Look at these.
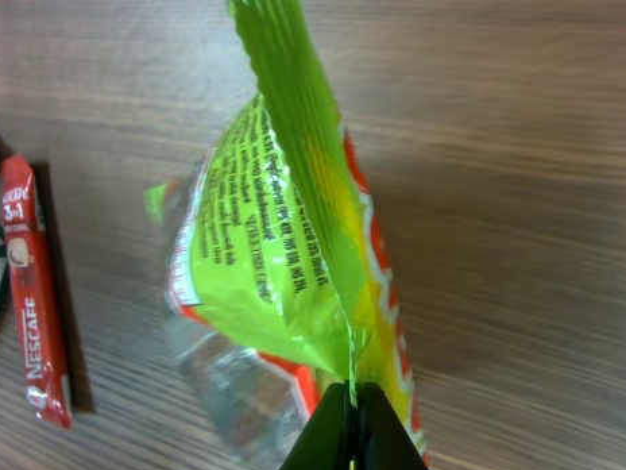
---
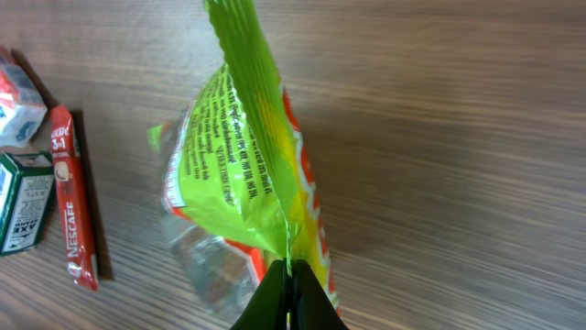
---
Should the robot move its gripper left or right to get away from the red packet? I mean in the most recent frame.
right
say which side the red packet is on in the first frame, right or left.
left
